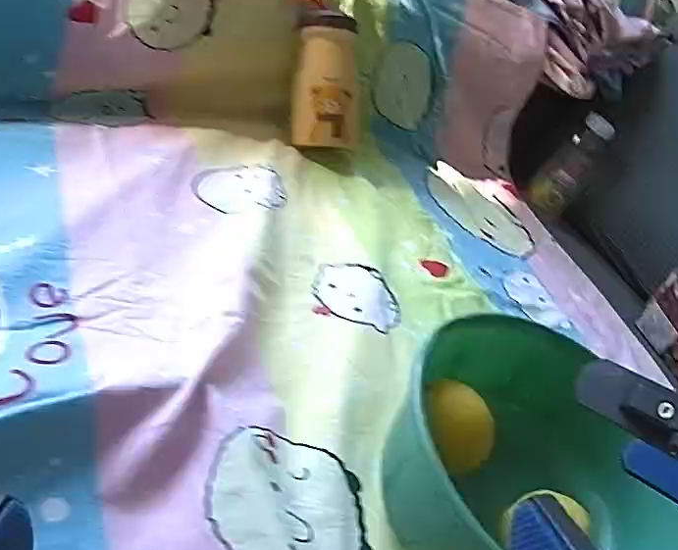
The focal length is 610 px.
depth of pixel x=636, y=98 relative to pixel x=355, y=146, how much more
Use cm. Answer in JSON.
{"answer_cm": 13.6}

depth of pixel x=549, y=396 relative to pixel x=207, y=456, how much more
Use cm. Answer in JSON.
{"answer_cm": 12.1}

depth of pixel x=368, y=46 relative to pixel x=258, y=222, how much more
Use cm. Answer in JSON.
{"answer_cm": 20.2}

